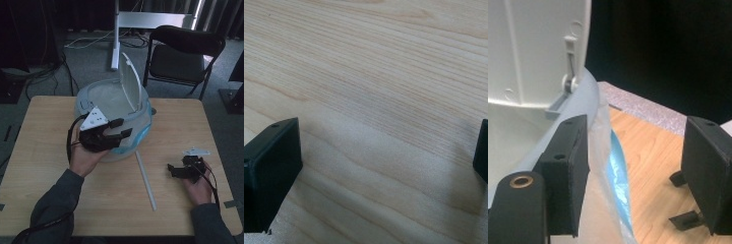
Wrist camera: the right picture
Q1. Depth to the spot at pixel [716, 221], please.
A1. 79 mm.

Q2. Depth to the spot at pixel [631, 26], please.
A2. 1389 mm.

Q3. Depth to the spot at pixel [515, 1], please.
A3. 147 mm.

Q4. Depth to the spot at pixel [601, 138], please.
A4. 160 mm.

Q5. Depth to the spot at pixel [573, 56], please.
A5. 152 mm.

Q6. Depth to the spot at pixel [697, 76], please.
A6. 1291 mm.

